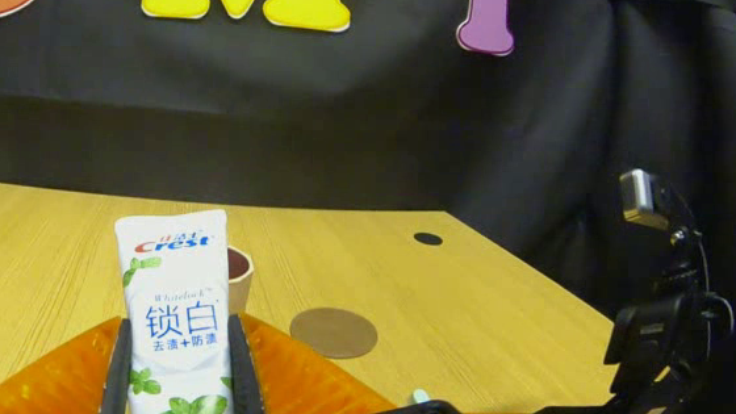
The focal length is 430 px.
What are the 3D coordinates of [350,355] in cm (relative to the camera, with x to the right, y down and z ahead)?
(-0.5, 15.0, 36.2)

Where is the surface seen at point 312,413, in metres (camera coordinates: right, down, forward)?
(-0.008, 0.057, 0.092)

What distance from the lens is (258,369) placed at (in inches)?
4.40

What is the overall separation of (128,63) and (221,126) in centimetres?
19.1

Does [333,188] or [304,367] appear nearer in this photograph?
[304,367]

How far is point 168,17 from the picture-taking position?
529mm

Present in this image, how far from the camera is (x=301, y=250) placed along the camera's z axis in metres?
0.54

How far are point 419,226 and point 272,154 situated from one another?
0.29 m

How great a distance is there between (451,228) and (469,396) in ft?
1.48

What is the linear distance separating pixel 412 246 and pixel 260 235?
0.23 m

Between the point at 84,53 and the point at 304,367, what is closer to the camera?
the point at 304,367

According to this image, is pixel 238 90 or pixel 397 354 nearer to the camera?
pixel 397 354

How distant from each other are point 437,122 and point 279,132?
29.8cm

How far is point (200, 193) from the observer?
0.66m

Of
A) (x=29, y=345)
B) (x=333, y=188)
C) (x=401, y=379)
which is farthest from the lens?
(x=333, y=188)

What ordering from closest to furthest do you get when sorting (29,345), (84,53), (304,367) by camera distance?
(304,367), (29,345), (84,53)

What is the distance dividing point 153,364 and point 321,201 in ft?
2.12

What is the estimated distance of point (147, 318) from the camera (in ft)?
0.38

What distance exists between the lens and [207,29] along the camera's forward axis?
56.1 centimetres

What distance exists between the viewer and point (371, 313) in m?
0.44

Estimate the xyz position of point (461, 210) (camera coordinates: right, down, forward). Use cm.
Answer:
(19.8, 1.4, 86.2)

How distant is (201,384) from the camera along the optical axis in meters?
0.11

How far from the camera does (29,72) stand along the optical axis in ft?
1.50
